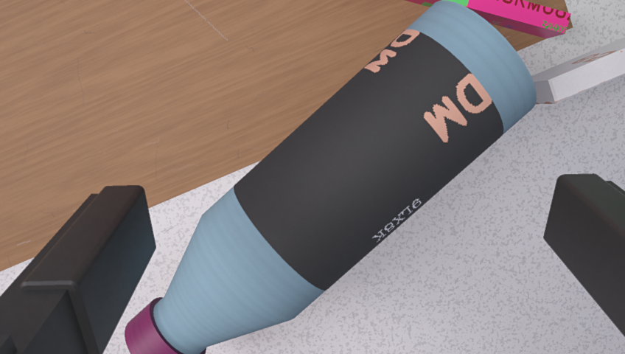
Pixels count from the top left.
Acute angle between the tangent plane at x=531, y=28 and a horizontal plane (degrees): 89
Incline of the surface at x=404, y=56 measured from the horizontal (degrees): 53
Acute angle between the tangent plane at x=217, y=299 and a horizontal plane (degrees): 23
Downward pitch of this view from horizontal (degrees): 81
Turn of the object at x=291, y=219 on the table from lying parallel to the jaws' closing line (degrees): 41
